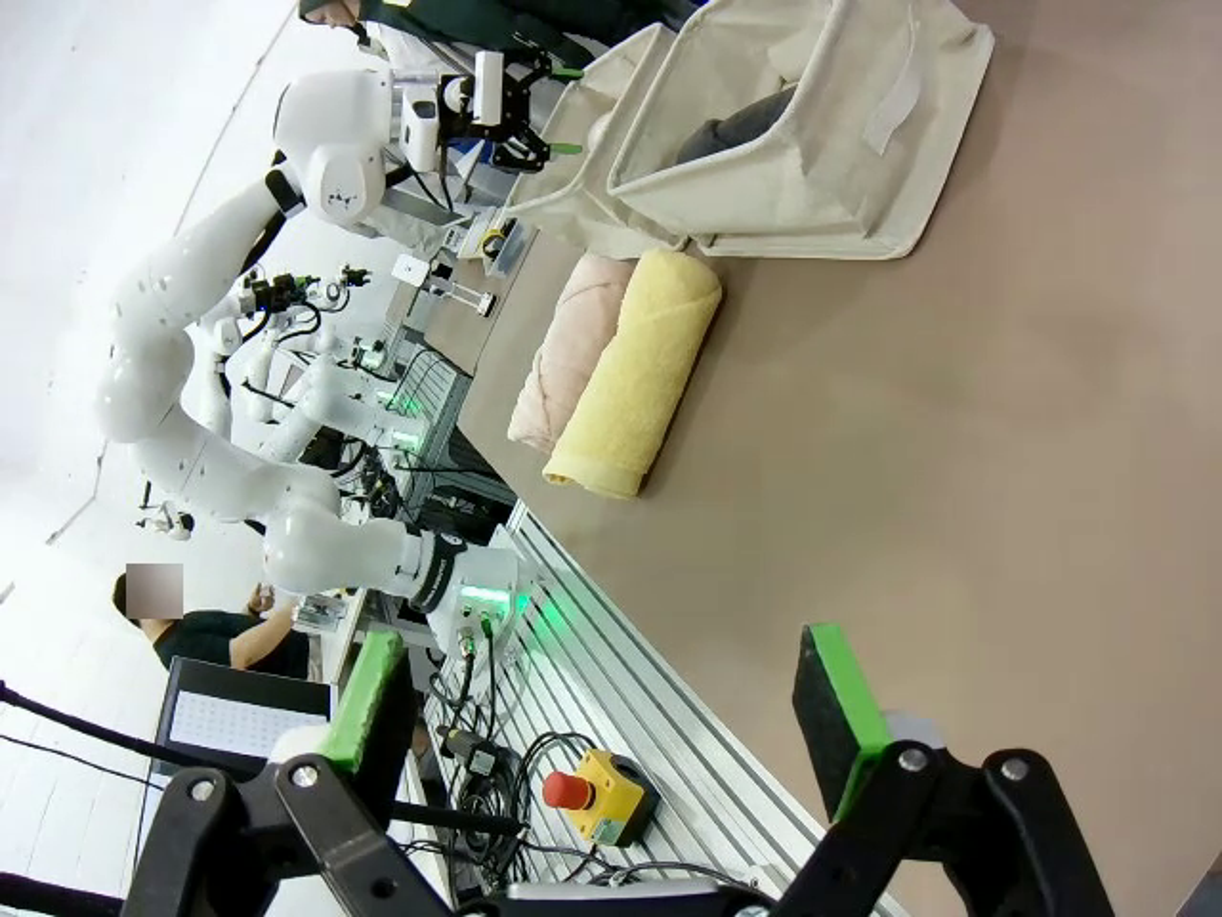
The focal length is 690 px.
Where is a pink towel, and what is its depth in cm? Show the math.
Location: (587, 310)
Edge pixels: (531, 444), (611, 260)
Size in pixels = √((611 - 531)² + (444 - 260)²) = 201 px
Real size ≈ 20.8 cm
Depth = focal length · real size / size in pixels = 690 · 20.8 / 201 = 71.4 cm
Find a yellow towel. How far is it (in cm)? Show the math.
Location: (608, 444)
Edge pixels: (588, 488), (693, 258)
Size in pixels = √((693 - 588)² + (488 - 258)²) = 253 px
Real size ≈ 20.8 cm
Depth = focal length · real size / size in pixels = 690 · 20.8 / 253 = 56.7 cm
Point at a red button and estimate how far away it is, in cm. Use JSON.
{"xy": [566, 791], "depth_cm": 63.0}
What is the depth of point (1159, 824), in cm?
18.4
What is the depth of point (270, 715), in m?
1.174
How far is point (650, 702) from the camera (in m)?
0.722
